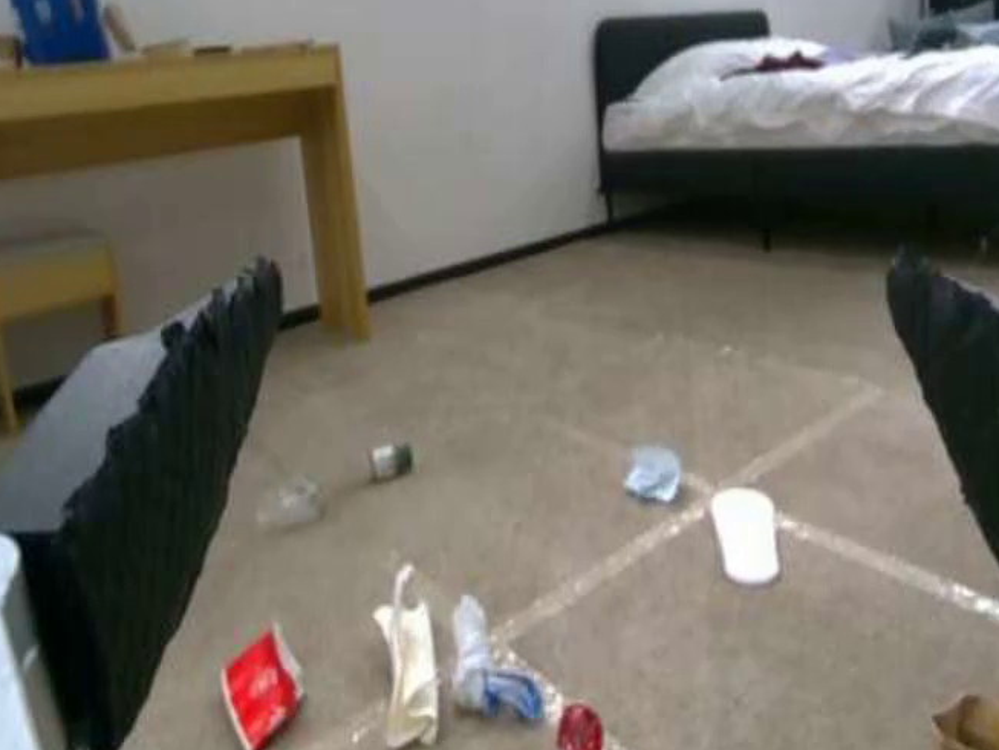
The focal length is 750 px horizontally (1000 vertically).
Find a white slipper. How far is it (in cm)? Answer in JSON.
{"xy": [744, 516], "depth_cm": 129.3}
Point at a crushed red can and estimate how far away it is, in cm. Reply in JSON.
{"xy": [265, 677], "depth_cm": 100.0}
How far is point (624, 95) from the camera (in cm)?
381.5
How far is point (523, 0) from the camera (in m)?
3.441
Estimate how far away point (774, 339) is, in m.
2.098
